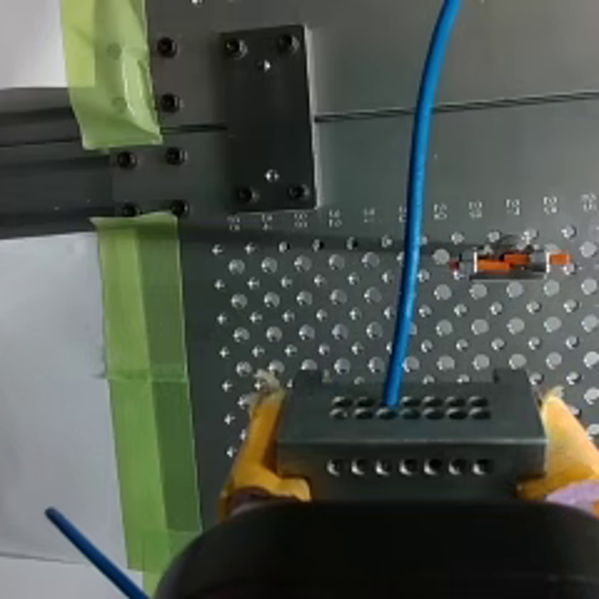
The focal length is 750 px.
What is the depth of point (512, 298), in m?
0.413
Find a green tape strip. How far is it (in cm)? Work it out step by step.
Position in the image: (116, 106)
Endpoints: (69, 77), (149, 67)
Size in pixels = sqrt((149 - 69)^2 + (77 - 67)^2) = 81 px
Real size ≈ 4.6 cm
Distance from the camera = focal length * real size / size in pixels = 750 * 4.6 / 81 = 42.6 cm
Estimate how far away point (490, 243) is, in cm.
41.2
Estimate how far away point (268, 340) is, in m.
0.437
